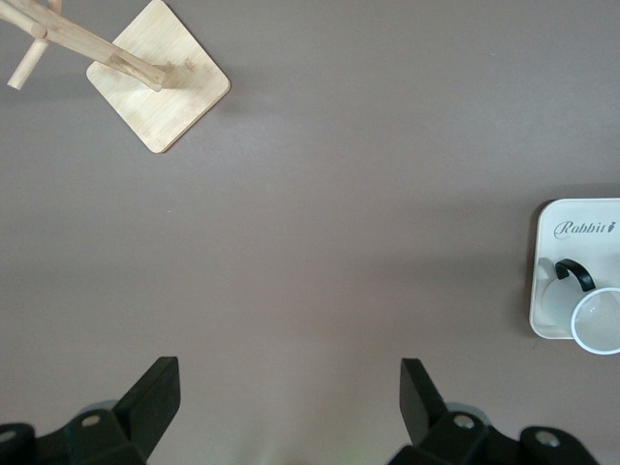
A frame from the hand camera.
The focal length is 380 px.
(1) Based on this photo, what's the distance between the surface at (x=45, y=388) and the surface at (x=559, y=351)? [meters] Number only.
Solution: 0.89
(2) Based on this photo, what's the distance between the surface at (x=202, y=84) and the tray at (x=581, y=250)? [meters] Number only.
Solution: 0.62
(3) Based on this photo, what's the distance between the surface at (x=344, y=259) and the surface at (x=492, y=307)? [meters] Number only.
Solution: 0.25
(4) Based on this photo, what's the distance between the surface at (x=138, y=122) and the surface at (x=491, y=184)? [meters] Number only.
Solution: 0.54
(5) How far from the camera would you say the surface at (x=202, y=84) is? [meters] Number only.
Solution: 0.55
(6) Depth reading at the surface at (x=559, y=351)? [meters] Number only.
Solution: 0.60
(7) What's the camera depth reading for the tray at (x=581, y=250)? [meters] Number only.
Solution: 0.56
